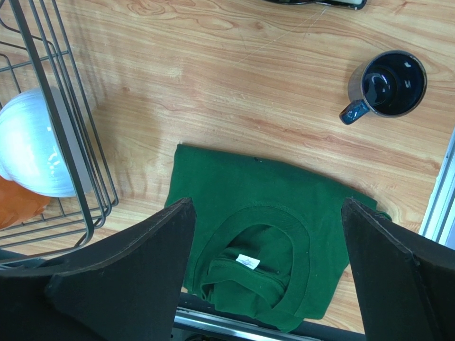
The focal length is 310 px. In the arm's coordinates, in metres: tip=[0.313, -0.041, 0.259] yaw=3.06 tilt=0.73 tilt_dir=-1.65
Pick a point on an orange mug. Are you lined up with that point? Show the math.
Orange mug: pixel (4, 204)
Spot straight below the gripper: (272, 154)
Error right in the picture ~ -0.285 m
Error up in the picture ~ -0.042 m
Picture right, in the arm's axes = (cos(yaw), sin(yaw)) = (cos(3.06), sin(3.06)) = (-0.997, 0.082)
Picture up, in the arm's axes = (-sin(yaw), cos(yaw)) = (-0.082, -0.997)
Move = error right * picture right + error up * picture up = -0.285 * (-0.997, 0.082) + (-0.042) * (-0.082, -0.997) = (0.288, 0.019) m
Goal = tip + move = (0.313, -0.041) + (0.288, 0.019) = (0.601, -0.022) m
Length of the move = sqrt(0.288**2 + 0.019**2) = 0.289 m
Lined up (within 0.02 m)? 0.289 >= 0.02, so no
